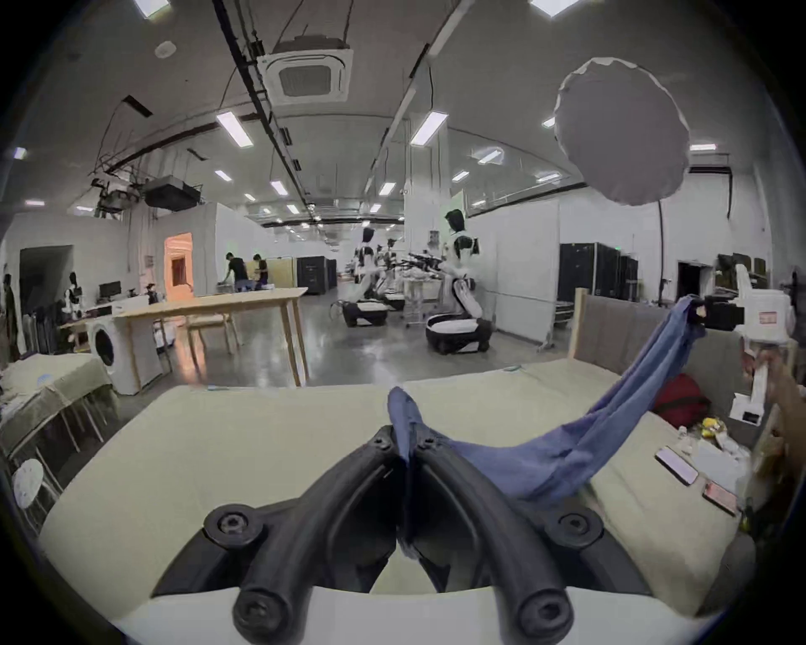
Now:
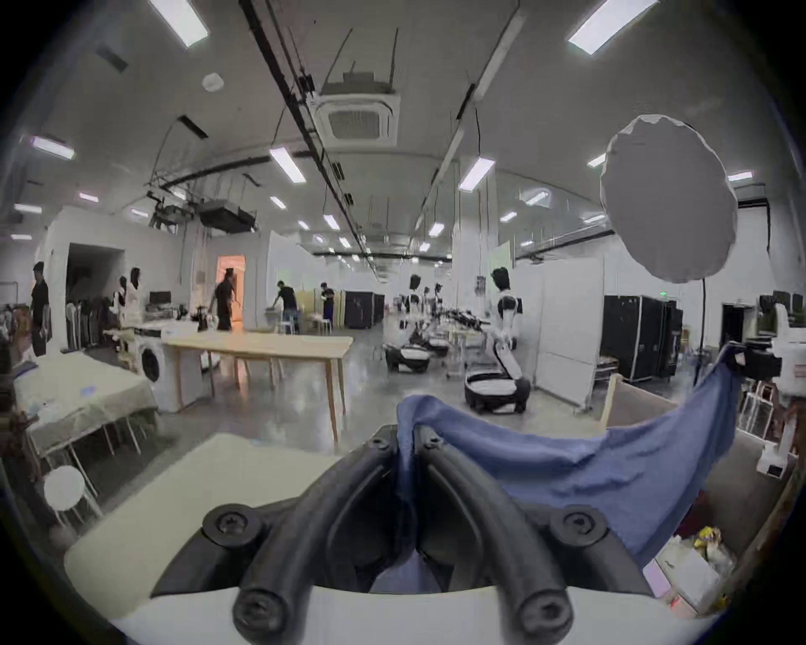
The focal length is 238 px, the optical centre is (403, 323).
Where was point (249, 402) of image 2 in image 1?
[207, 371]
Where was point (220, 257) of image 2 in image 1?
[166, 238]
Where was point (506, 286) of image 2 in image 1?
[462, 228]
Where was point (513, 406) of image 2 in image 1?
[476, 344]
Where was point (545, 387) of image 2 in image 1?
[505, 329]
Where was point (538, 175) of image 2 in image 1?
[491, 134]
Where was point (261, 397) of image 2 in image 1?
[219, 366]
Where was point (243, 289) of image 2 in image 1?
[192, 269]
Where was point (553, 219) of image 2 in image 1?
[506, 179]
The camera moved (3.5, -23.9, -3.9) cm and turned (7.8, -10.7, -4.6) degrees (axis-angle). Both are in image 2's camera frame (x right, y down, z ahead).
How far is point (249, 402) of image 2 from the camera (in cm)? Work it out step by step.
In image 1: (207, 371)
Lens distortion: too large to triangulate
Depth ~ 217.8 cm
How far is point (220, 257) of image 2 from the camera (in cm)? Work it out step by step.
In image 1: (166, 238)
Lens distortion: too large to triangulate
Depth ~ 585.2 cm
